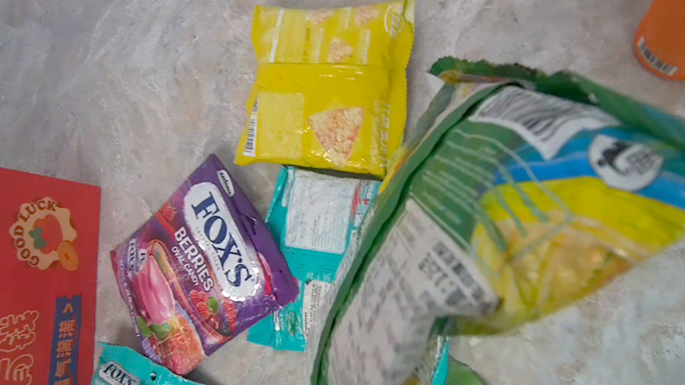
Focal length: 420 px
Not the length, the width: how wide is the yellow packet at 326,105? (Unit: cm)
About 12.0 centimetres, judging by the image.

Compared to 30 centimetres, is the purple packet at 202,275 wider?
no

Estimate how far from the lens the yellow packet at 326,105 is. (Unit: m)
Its depth is about 0.313 metres.

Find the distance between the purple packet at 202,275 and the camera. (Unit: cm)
33.4 centimetres.

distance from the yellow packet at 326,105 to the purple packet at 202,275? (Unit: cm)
Approximately 16.1 centimetres.

